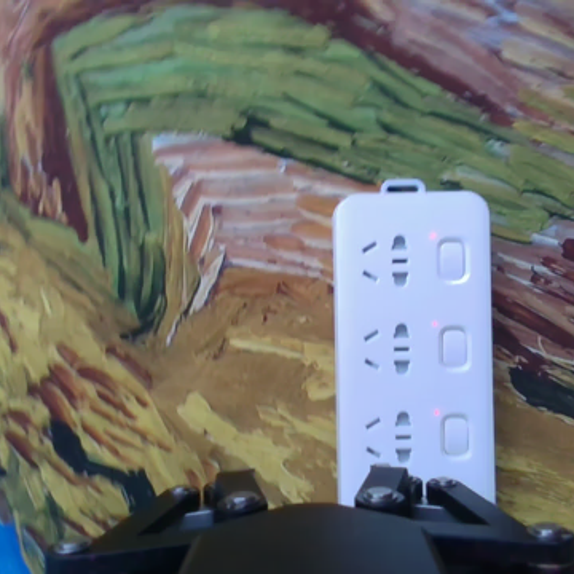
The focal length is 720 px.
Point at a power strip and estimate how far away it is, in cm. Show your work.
Location: (412, 273)
Edge pixels: (335, 342), (490, 339)
Span in the image = √((490 − 335)² + (342 − 339)²) = 155 px
True span ≈ 7.3 cm
Distance = focal length × true span / span in the image = 720 × 7.3 / 155 = 33.9 cm
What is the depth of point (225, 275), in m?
0.363
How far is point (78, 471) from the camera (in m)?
0.362
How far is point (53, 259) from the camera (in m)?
0.359
